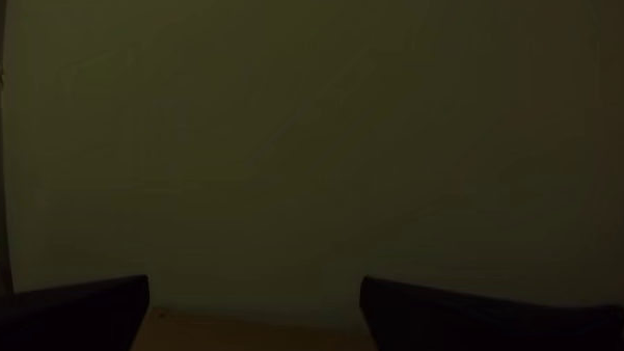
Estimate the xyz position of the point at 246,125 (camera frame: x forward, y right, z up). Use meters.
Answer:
(0.505, -0.092, 0.072)

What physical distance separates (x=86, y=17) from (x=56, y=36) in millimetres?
71

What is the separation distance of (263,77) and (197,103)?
103 millimetres

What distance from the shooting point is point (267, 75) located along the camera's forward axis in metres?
0.492

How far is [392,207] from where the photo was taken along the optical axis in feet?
1.738

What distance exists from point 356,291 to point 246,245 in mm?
190

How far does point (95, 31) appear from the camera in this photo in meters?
0.468

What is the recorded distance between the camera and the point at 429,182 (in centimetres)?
52.4

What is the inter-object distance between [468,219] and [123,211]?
560 millimetres

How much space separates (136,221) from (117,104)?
0.194 metres

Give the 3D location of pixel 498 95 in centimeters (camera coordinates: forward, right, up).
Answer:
(50.1, 29.8, 12.7)

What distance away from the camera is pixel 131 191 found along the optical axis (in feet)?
1.711

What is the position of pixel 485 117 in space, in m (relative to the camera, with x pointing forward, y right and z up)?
(0.508, 0.272, 0.090)

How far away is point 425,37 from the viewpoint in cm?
48.5

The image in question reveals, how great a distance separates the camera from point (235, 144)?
0.510 m

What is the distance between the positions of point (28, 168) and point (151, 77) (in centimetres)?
31.3

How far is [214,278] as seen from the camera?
54.8 centimetres

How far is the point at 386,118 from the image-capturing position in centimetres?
50.7
